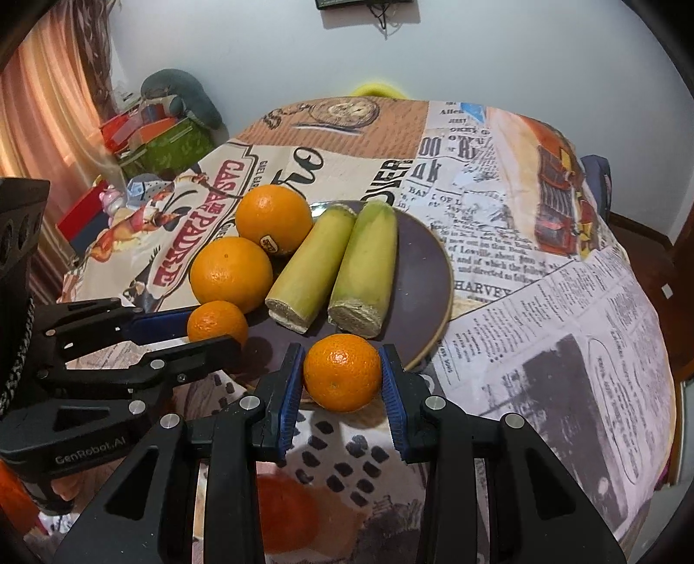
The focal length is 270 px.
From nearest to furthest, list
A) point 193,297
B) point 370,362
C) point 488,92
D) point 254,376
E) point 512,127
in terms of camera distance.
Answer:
point 370,362
point 254,376
point 193,297
point 512,127
point 488,92

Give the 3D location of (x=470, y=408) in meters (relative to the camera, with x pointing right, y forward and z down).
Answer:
(0.081, 0.139, 0.074)

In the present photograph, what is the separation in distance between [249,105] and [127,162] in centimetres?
77.9

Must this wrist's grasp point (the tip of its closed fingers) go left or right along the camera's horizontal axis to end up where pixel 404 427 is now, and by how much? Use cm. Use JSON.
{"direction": "right", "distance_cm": 1.9}

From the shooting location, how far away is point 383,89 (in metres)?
0.94

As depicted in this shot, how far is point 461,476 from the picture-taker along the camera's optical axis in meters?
0.05

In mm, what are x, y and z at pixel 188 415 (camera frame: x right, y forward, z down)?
(-109, 156, 93)

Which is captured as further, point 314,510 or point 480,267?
point 480,267

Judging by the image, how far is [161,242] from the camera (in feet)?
0.93

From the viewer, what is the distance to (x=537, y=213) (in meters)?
0.23

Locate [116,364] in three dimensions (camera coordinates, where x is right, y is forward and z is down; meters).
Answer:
(-0.223, 0.191, 0.077)

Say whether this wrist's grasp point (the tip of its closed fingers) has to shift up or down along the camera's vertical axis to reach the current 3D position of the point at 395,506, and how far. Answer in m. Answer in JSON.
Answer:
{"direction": "down", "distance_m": 0.085}

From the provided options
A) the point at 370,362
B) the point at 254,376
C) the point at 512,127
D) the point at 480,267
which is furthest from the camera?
the point at 512,127

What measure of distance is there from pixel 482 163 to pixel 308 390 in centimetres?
34.5

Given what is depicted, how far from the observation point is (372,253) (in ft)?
0.59

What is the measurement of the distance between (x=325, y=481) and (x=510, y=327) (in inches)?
6.25

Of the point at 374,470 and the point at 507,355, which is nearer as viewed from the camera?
the point at 374,470

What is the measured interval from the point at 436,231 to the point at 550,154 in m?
0.27

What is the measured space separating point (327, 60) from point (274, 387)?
1.34 meters

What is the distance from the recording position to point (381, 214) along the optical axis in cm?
20.5

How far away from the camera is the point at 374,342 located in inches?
6.64

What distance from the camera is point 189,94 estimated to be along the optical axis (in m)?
1.00

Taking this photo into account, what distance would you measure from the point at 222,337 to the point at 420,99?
4.138 ft

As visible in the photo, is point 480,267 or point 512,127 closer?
point 480,267

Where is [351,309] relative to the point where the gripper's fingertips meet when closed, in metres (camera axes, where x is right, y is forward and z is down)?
(0.006, 0.026, -0.024)

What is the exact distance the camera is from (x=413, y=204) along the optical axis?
280mm

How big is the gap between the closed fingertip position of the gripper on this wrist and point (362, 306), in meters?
0.04
